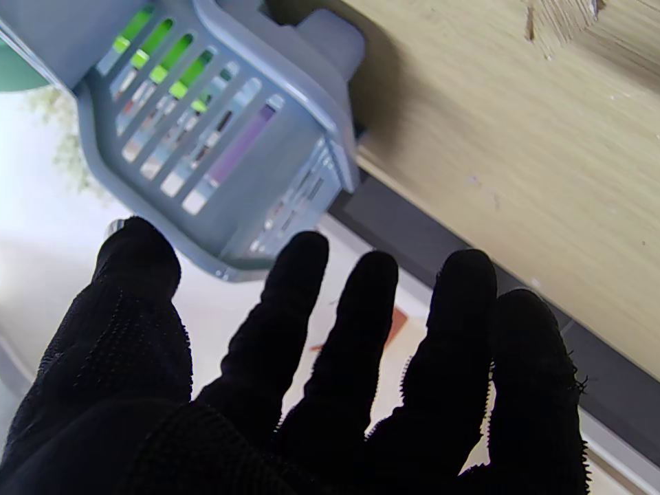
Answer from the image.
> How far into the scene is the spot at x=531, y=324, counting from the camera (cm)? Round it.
Roughly 10 cm
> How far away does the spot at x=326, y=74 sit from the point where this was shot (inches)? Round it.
Roughly 10 in
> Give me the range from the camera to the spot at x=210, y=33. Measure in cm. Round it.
Roughly 26 cm
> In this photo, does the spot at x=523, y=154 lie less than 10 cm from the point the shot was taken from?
No
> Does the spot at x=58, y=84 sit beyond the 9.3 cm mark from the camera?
Yes
